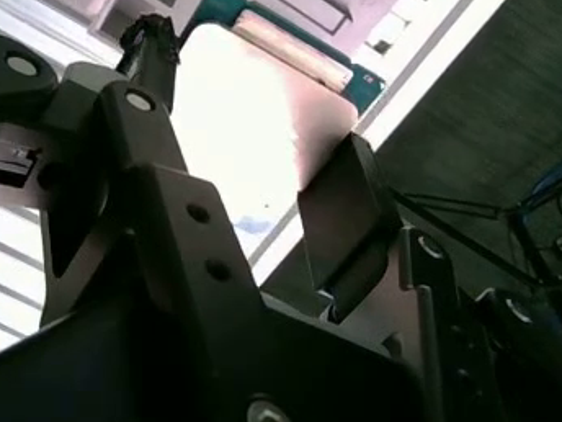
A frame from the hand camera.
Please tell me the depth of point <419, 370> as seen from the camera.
9.2 centimeters
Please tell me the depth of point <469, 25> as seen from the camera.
38.2 centimeters
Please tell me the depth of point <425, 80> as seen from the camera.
40.2 centimeters
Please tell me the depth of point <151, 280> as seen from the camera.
8.0 centimeters
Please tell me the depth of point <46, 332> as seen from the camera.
7.2 centimeters
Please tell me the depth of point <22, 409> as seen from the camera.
6.2 centimeters
